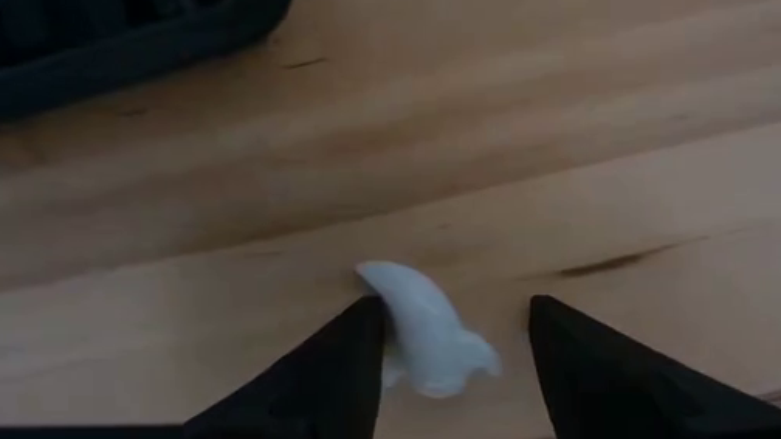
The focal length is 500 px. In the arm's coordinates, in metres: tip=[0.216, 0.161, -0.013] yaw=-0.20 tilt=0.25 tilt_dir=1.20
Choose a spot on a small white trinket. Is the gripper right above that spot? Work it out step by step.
Small white trinket: at (445, 351)
Spot straight below the gripper: (462, 316)
Offset right in the picture ~ -0.005 m
Offset up in the picture ~ -0.006 m
Picture right, in the arm's axes = (cos(yaw), sin(yaw)) = (cos(-0.20), sin(-0.20)) = (0.980, -0.199)
Picture up, in the arm's axes = (-sin(yaw), cos(yaw)) = (0.199, 0.980)
Move = offset right * picture right + offset up * picture up = -0.005 * (0.980, -0.199) + (-0.006) * (0.199, 0.980) = (-0.006, -0.005) m
New position = tip + move = (0.216, 0.161) + (-0.006, -0.005) = (0.210, 0.156) m
Length of the move = sqrt((-0.006)**2 + (-0.005)**2) = 0.008 m
Lined up (within 0.02 m)? 0.008 < 0.02, so yes
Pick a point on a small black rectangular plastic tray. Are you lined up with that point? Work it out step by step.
Small black rectangular plastic tray: at (228, 17)
Spot straight below the gripper: (462, 316)
Offset right in the picture ~ -0.043 m
Offset up in the picture ~ 0.059 m
Picture right, in the arm's axes = (cos(yaw), sin(yaw)) = (cos(-0.20), sin(-0.20)) = (0.980, -0.199)
Picture up, in the arm's axes = (-sin(yaw), cos(yaw)) = (0.199, 0.980)
Move = offset right * picture right + offset up * picture up = -0.043 * (0.980, -0.199) + 0.059 * (0.199, 0.980) = (-0.030, 0.066) m
New position = tip + move = (0.216, 0.161) + (-0.030, 0.066) = (0.186, 0.227) m
Length of the move = sqrt((-0.030)**2 + 0.066**2) = 0.072 m
Lined up (within 0.02 m)? 0.072 >= 0.02, so no
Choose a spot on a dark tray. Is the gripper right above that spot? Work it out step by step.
Dark tray: at (20, 51)
Spot straight below the gripper: (462, 316)
Offset right in the picture ~ -0.081 m
Offset up in the picture ~ 0.053 m
Picture right, in the arm's axes = (cos(yaw), sin(yaw)) = (cos(-0.20), sin(-0.20)) = (0.980, -0.199)
Picture up, in the arm's axes = (-sin(yaw), cos(yaw)) = (0.199, 0.980)
Move = offset right * picture right + offset up * picture up = -0.081 * (0.980, -0.199) + 0.053 * (0.199, 0.980) = (-0.069, 0.068) m
New position = tip + move = (0.216, 0.161) + (-0.069, 0.068) = (0.147, 0.229) m
Length of the move = sqrt((-0.069)**2 + 0.068**2) = 0.097 m
Lined up (within 0.02 m)? 0.097 >= 0.02, so no
